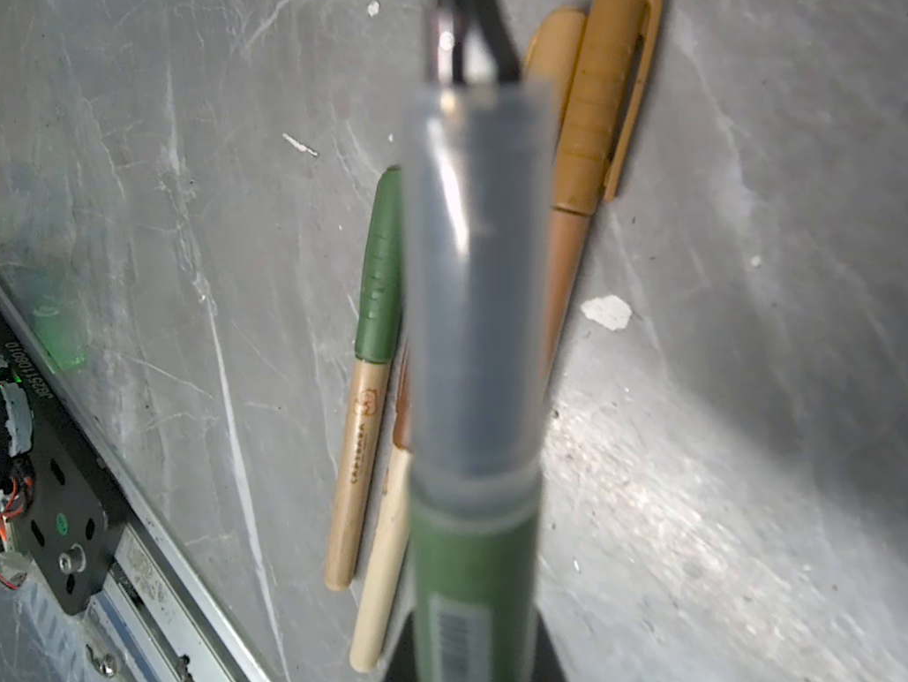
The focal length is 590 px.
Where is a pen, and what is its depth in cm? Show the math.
Pixel: (379, 284)
Opposite edges: (343, 587), (397, 168)
Apparent size = √((397 − 343)² + (587 − 168)²) = 422 px
Real size ≈ 13.4 cm
Depth = focal length × real size ÷ apparent size = 590 × 13.4 ÷ 422 = 18.7 cm
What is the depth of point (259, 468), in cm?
23.4
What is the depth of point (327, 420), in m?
0.214
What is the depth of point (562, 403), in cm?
16.7
